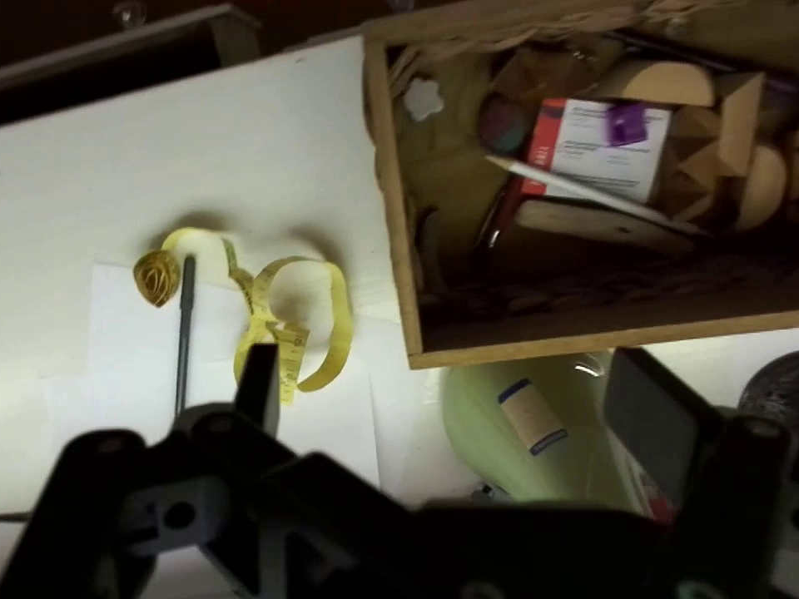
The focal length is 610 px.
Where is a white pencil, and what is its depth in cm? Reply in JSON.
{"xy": [603, 198], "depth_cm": 41.9}
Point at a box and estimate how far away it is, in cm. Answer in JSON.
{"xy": [773, 288], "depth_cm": 36.9}
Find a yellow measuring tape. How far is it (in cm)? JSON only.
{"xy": [156, 271], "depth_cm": 45.9}
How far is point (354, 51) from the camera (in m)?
0.420
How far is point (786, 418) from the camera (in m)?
0.456
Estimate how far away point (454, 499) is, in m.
0.510
